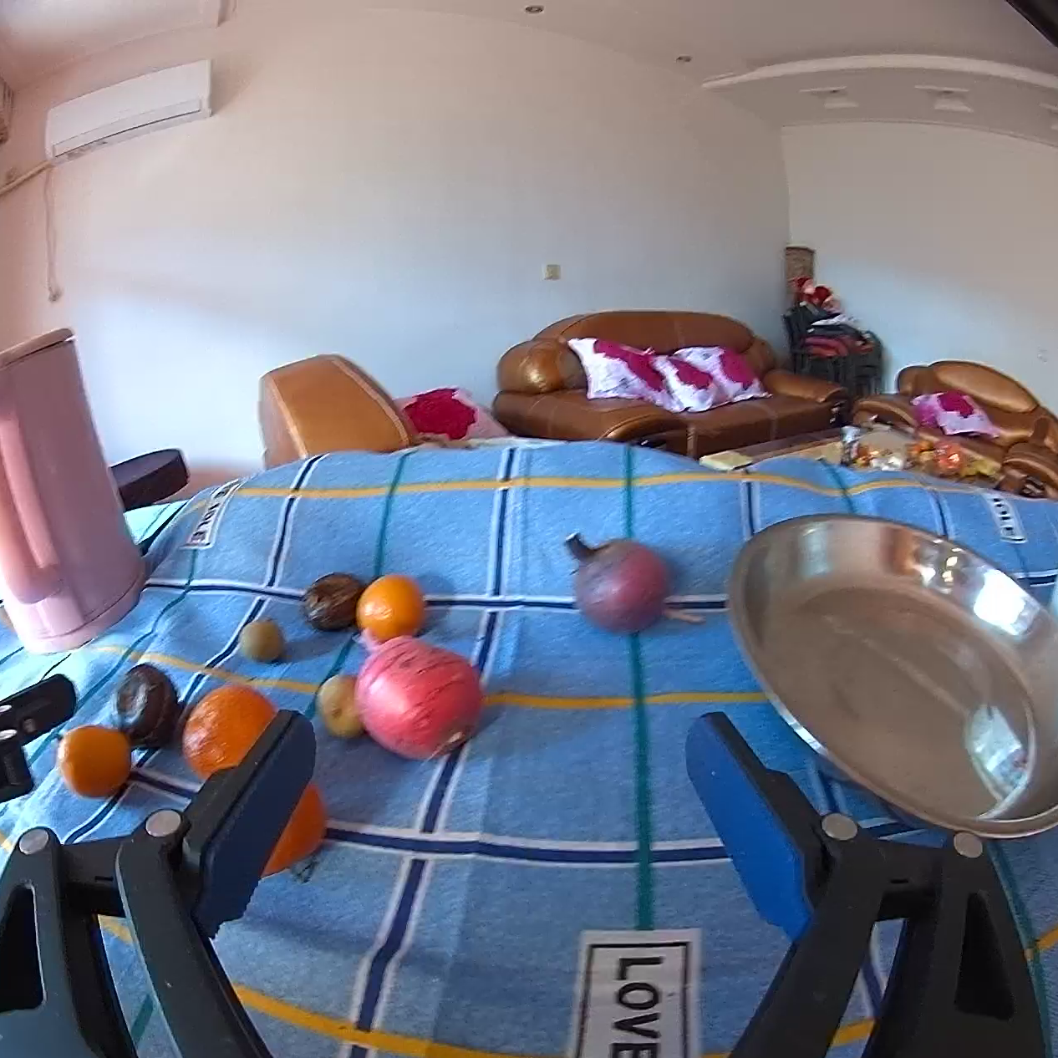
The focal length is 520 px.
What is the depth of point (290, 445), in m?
1.221
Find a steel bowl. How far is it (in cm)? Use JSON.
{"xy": [893, 647], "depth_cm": 22.0}
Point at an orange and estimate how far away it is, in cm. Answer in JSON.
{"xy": [392, 608], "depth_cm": 26.4}
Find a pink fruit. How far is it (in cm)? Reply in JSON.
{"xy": [419, 695], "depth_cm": 18.4}
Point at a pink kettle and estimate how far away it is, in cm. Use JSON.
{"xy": [63, 556], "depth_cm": 26.9}
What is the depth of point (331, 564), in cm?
32.9
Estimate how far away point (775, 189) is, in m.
2.887
